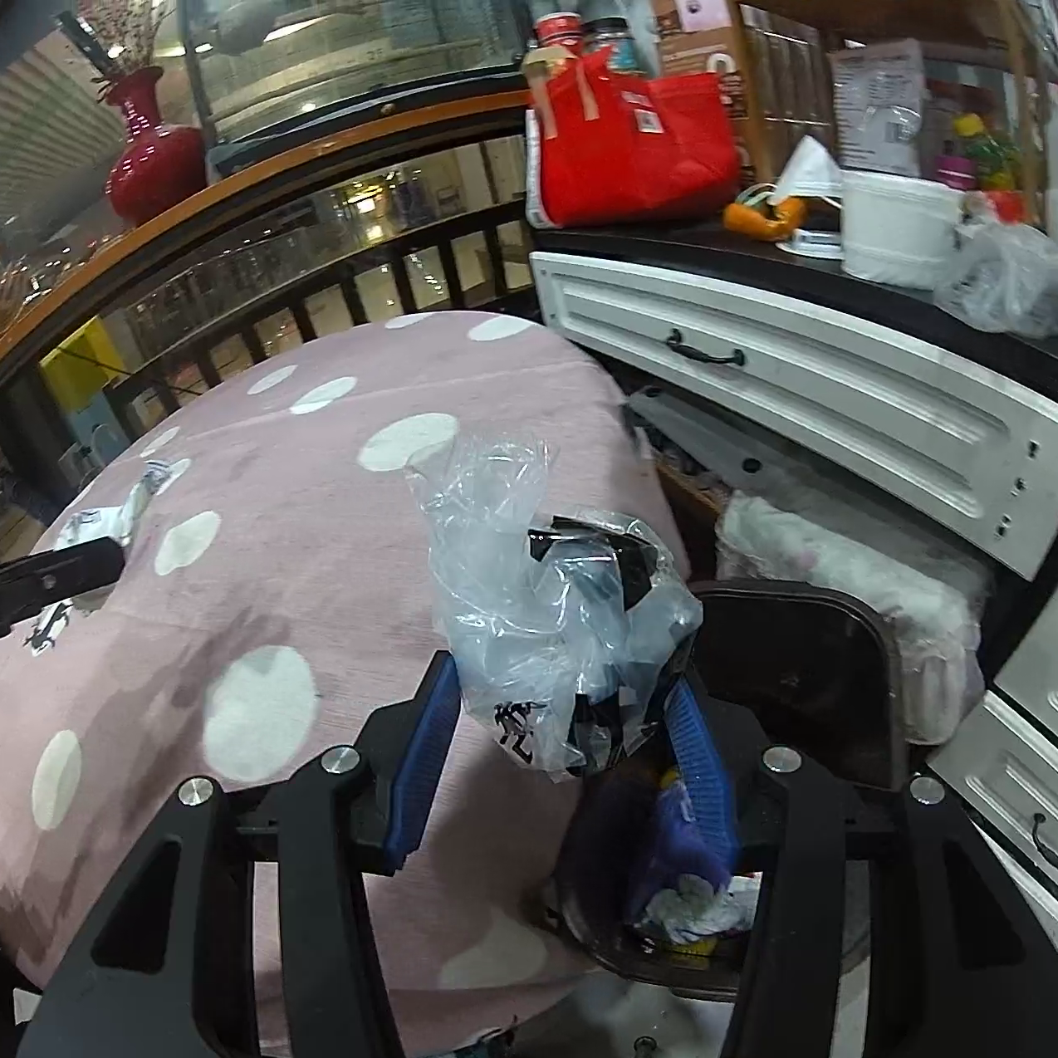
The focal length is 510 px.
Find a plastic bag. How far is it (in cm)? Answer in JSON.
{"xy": [559, 665], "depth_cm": 10.7}
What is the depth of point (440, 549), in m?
0.127
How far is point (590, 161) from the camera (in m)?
0.546
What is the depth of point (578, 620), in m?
0.108
